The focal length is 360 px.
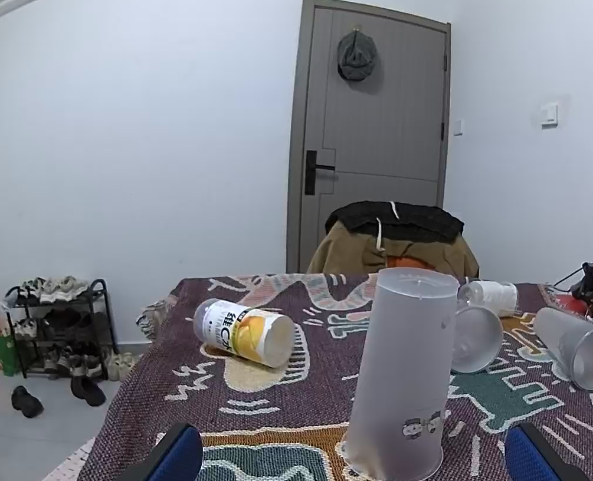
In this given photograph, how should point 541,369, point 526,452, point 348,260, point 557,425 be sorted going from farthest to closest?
point 348,260, point 541,369, point 557,425, point 526,452

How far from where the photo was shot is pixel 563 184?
42.31 inches

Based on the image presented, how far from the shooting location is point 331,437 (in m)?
0.279

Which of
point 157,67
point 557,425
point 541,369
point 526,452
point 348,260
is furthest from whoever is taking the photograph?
point 157,67

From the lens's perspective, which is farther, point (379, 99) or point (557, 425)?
point (379, 99)

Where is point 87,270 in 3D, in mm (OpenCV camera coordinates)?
(-1210, 107, 1843)

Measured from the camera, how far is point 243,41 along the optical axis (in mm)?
1771

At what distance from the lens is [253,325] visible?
1.326 ft

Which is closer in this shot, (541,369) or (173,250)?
(541,369)

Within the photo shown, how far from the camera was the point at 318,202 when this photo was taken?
6.390ft

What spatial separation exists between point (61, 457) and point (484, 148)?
2.363 meters

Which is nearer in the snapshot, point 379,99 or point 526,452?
point 526,452

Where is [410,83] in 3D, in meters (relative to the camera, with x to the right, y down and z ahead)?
(0.610, -0.935, 1.896)

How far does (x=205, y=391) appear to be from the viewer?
0.357 meters

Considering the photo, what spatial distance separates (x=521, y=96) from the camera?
1.295m

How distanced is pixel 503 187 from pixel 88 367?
223.4 centimetres

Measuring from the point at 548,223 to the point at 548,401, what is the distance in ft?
3.655

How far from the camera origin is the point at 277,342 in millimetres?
408

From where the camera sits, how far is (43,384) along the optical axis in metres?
1.575

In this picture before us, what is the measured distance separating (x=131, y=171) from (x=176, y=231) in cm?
42.6

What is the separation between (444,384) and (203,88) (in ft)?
6.297

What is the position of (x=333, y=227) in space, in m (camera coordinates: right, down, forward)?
(0.130, -0.048, 1.309)

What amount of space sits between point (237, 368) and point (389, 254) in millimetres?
980
